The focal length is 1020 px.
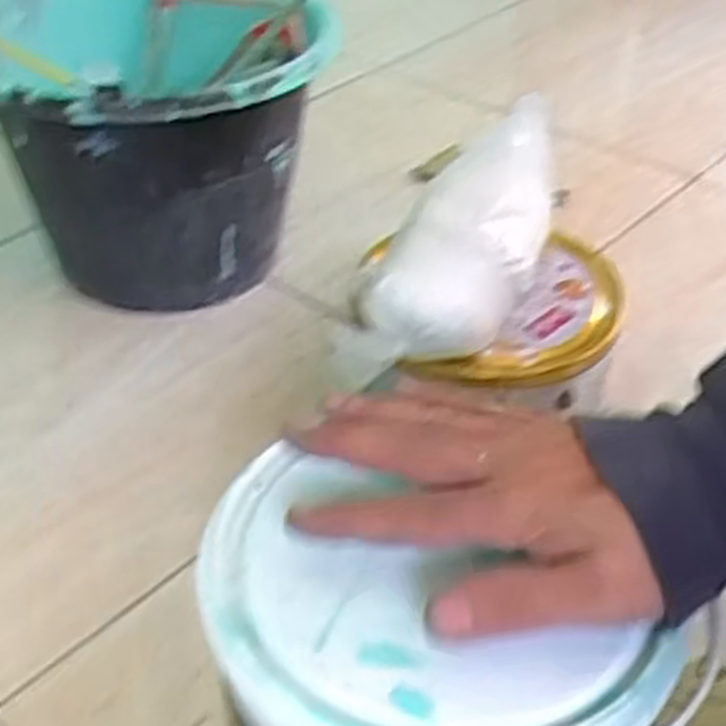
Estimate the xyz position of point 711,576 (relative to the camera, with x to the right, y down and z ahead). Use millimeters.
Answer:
(117, 72, 347)

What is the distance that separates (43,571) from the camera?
0.609 m

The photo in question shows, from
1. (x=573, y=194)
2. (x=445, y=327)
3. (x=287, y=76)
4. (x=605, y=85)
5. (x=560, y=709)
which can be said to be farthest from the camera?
(x=605, y=85)

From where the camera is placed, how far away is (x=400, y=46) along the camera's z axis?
128.5 cm

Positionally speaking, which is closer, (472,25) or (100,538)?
(100,538)

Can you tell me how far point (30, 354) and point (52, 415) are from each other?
2.73 inches

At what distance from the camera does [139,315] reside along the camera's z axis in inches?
32.03

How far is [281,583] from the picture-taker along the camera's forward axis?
14.74 inches

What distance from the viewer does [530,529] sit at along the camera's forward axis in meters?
0.355

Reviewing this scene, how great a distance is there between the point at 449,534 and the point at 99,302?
1.737 ft

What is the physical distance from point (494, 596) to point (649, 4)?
128.5 cm

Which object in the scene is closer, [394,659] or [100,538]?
[394,659]

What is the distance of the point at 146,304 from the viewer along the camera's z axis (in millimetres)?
813

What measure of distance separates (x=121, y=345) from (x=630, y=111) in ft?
2.174

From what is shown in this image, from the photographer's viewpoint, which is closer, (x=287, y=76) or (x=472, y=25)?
(x=287, y=76)

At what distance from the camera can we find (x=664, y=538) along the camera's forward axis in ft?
1.130

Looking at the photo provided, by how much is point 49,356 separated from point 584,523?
53.2 cm

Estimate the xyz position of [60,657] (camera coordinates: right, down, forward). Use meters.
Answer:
(-0.168, 0.163, 0.553)

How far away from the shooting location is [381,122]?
3.622 ft

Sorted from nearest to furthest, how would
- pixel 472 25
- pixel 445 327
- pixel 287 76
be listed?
pixel 445 327 → pixel 287 76 → pixel 472 25

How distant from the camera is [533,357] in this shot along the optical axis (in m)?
0.681

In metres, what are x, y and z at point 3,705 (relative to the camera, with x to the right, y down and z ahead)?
(-0.194, 0.184, 0.534)

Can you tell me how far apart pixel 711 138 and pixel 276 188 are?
1.741 feet
